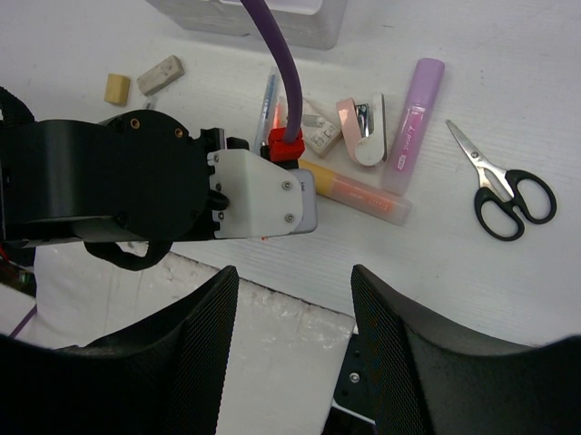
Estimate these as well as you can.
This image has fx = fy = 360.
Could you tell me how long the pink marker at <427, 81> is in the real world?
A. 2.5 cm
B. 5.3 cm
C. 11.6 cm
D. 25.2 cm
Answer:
C
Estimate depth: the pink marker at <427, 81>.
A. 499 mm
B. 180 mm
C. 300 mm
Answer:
C
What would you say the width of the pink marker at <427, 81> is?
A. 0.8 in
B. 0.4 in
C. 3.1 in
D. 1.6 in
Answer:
A
